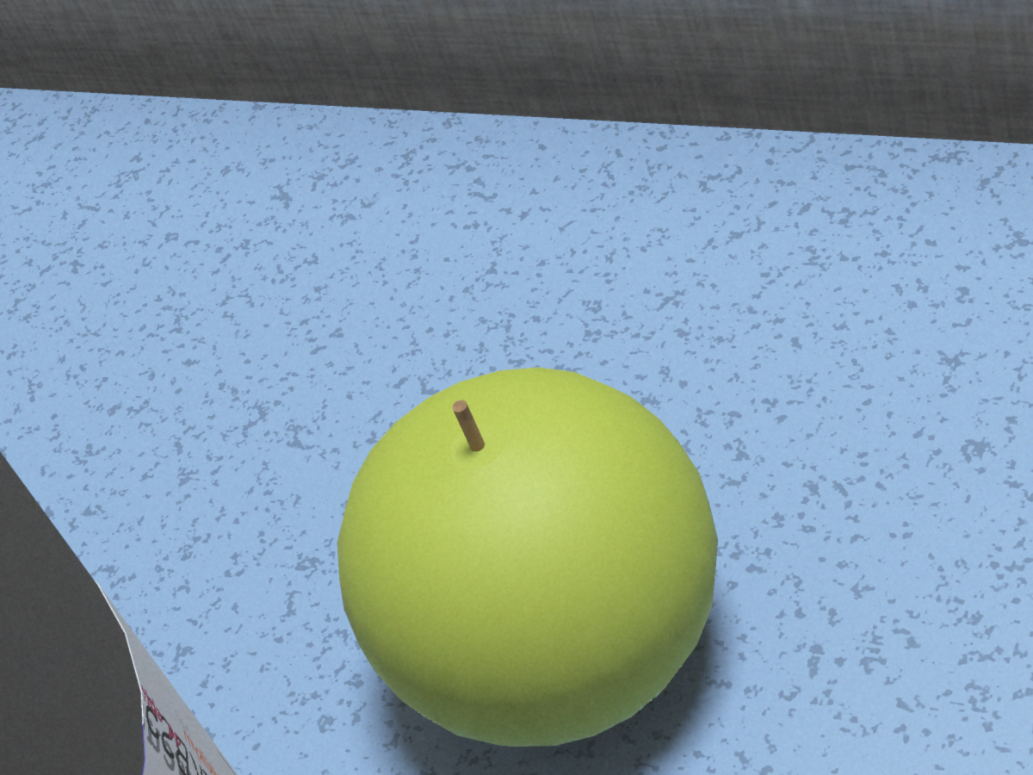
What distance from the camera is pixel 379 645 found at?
32.7 centimetres

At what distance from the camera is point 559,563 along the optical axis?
0.312 meters

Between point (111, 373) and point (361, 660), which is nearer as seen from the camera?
point (361, 660)

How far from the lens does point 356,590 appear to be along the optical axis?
329 millimetres

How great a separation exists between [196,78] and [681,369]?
0.736 feet

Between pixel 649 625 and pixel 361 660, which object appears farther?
pixel 361 660

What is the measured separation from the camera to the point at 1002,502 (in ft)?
1.186

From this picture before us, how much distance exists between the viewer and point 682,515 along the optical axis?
32.5 cm

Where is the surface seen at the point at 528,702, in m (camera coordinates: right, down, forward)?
(0.002, 0.051, 0.319)

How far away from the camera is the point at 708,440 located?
39.1 cm

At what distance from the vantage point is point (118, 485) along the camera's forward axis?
42.9 cm

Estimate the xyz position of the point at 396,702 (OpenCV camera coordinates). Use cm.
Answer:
(-2.3, 5.9, 37.0)

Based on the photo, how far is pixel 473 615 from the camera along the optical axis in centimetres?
31.4

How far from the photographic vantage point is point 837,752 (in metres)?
0.337

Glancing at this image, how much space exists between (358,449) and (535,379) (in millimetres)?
89

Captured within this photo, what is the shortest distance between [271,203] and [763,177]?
12.2 centimetres

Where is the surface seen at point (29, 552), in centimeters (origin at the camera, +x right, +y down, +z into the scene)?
(-4.1, 1.4, 16.7)

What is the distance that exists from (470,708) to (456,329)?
12.7cm

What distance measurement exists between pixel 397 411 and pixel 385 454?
0.285ft

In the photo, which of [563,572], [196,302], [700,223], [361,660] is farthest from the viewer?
[196,302]

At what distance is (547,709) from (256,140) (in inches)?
8.71

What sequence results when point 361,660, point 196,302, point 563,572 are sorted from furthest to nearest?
1. point 196,302
2. point 361,660
3. point 563,572

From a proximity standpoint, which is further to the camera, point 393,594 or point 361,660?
point 361,660
